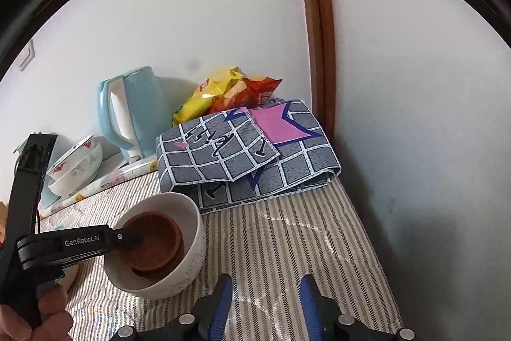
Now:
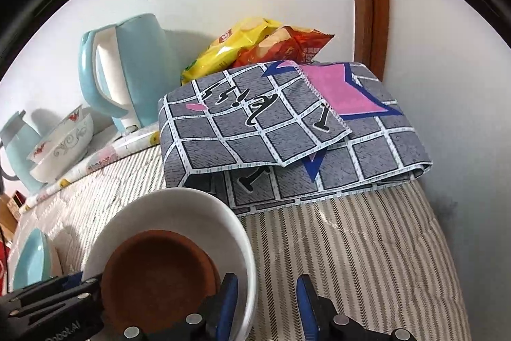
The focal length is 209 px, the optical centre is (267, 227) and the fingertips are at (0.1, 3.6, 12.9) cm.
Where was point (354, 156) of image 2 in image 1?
[282, 170]
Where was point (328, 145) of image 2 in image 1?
[263, 165]
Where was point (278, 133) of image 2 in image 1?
[231, 160]
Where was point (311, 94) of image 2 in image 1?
[255, 131]
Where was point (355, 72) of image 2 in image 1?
[291, 109]
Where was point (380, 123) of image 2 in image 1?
[302, 145]
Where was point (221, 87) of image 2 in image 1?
[197, 130]
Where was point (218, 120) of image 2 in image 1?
[194, 154]
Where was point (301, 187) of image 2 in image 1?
[245, 194]
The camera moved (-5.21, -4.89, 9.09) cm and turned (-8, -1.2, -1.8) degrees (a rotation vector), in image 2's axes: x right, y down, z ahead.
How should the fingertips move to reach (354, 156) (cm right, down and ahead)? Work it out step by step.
In image 1: (282, 170)
Lens distortion: too large to triangulate
Estimated depth ≈ 17.4 cm
Right of the camera ≈ 8.1 cm
Down from the camera ≈ -6.6 cm
From the fingertips = (right, down, depth) - fingertips = (8.1, -6.6, 17.4) - (0.1, 3.6, 12.9) = (8.0, -10.2, 4.5) cm
Would closing now pinch that exact spot? no
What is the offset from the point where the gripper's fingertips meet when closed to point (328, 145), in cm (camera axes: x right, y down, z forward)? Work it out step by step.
In image 1: (263, 165)
Lens distortion: too large to triangulate
Estimated depth ≈ 16.9 cm
Right of the camera ≈ 5.4 cm
Down from the camera ≈ -7.2 cm
From the fingertips = (right, down, depth) - fingertips = (5.4, -7.2, 16.9) - (0.1, 3.6, 12.9) = (5.3, -10.8, 4.0) cm
Would closing now pinch that exact spot? no
